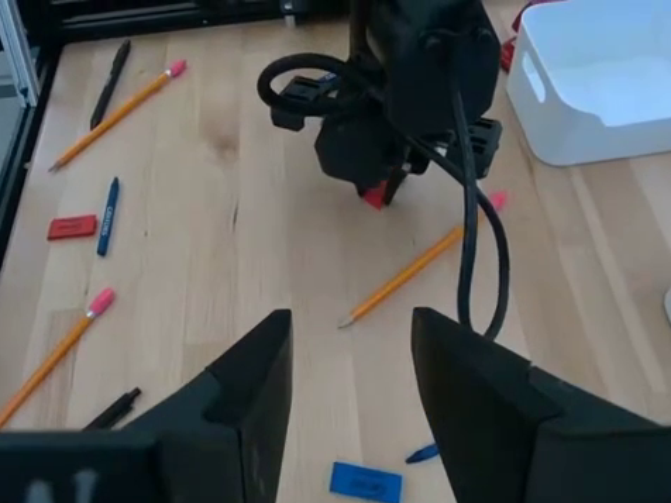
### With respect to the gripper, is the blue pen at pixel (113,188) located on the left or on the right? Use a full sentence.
To reach the blue pen at pixel (113,188), the hand has to go left.

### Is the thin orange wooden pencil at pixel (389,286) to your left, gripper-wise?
No.

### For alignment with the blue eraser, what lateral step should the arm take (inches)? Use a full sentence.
I need to move sideways to line up with the blue eraser, and the move is 1.0 inches to the right.

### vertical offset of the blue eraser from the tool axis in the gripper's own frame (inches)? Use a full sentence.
In the end effector frame, the vertical misalignment between the approach axis and the blue eraser is 8.4 inches down.

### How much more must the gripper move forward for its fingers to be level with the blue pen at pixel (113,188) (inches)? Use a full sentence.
Measured along the approach axis, the fingertips are short of the blue pen at pixel (113,188) by 14.4 inches.

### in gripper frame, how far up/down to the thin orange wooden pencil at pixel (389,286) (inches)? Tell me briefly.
You'd move 4.4 inches down.

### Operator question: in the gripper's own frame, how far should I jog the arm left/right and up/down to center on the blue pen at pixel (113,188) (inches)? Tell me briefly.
You'd move 8.6 inches to the left and 1.9 inches down.

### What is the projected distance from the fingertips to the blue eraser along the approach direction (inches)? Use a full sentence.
Counting only the direction the gripper points, the blue eraser is ahead of the jaw tips by 5.9 inches.

